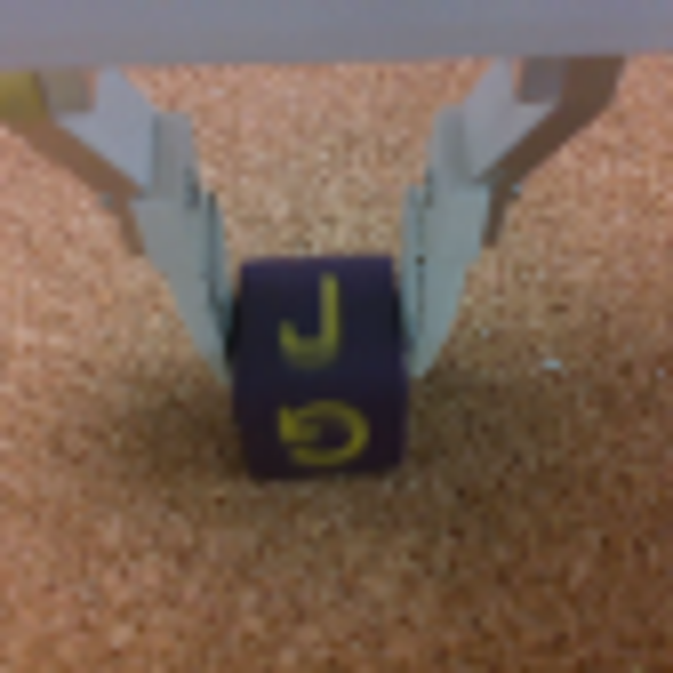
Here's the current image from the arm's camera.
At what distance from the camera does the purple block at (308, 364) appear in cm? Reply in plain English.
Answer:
Approximately 16.5 cm.
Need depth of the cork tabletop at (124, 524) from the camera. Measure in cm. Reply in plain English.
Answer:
17.9 cm.
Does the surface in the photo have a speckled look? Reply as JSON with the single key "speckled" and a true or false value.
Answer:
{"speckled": true}
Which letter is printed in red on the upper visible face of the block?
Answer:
It's a yellow J, not red.
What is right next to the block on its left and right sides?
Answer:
A grey gripper finger is next to the block on each side.
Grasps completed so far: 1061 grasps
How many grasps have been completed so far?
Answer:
1061 grasps
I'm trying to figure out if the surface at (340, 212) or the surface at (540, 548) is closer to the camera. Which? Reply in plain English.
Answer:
The surface at (540, 548) is in front.
